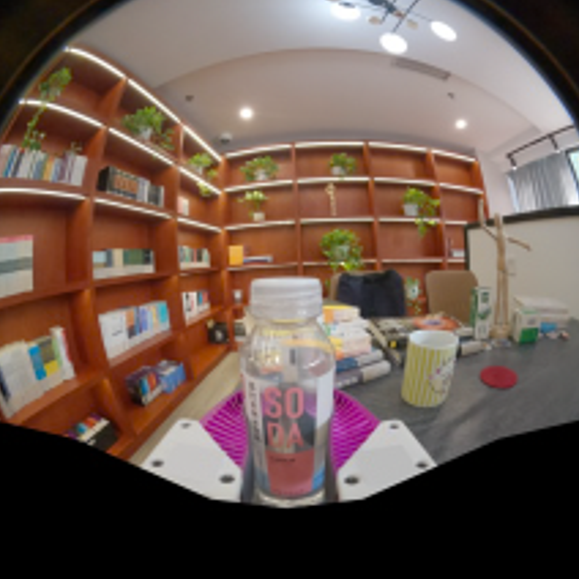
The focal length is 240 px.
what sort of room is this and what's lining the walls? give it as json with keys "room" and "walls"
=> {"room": "office or study", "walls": "wooden bookshelves"}
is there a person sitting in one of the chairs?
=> no, nobody's there
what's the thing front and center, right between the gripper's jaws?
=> it's a clear plastic soda bottle with a white cap.
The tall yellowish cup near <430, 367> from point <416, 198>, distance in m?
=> 2.36m.
